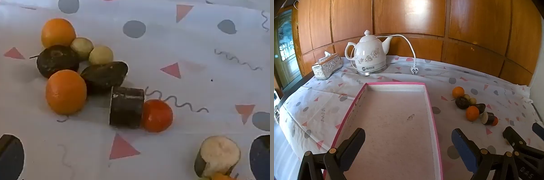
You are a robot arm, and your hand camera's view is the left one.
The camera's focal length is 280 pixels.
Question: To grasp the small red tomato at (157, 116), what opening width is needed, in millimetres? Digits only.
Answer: 26

